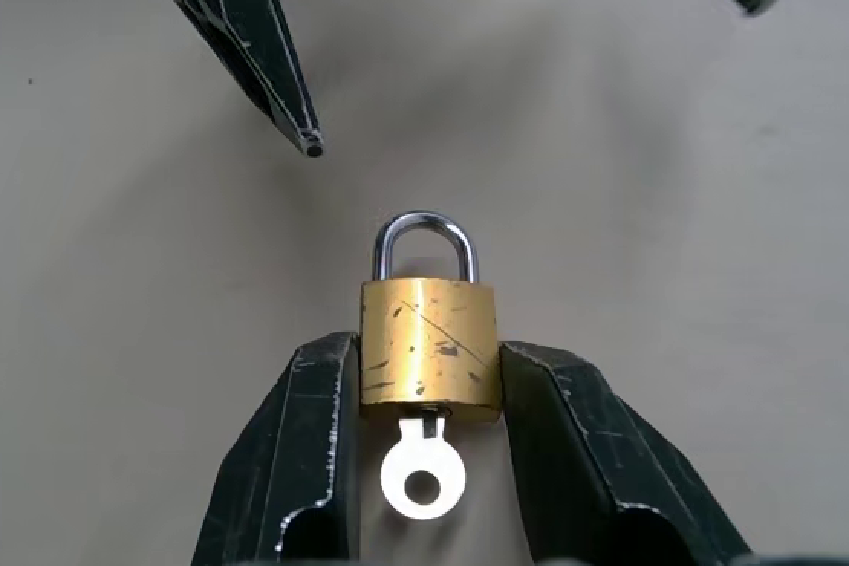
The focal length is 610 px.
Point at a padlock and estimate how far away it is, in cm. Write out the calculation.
Location: (429, 344)
Edges: (361, 316), (494, 316)
Span in pixels = 494 - 361 = 133 px
Physical span ≈ 2.3 cm
Depth = focal length * physical span / span in pixels = 610 * 2.3 / 133 = 10.5 cm
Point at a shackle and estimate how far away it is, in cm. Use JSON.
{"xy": [418, 219], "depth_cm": 12.0}
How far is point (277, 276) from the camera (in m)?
0.130
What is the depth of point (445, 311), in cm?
10.0
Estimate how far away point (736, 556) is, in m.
0.061
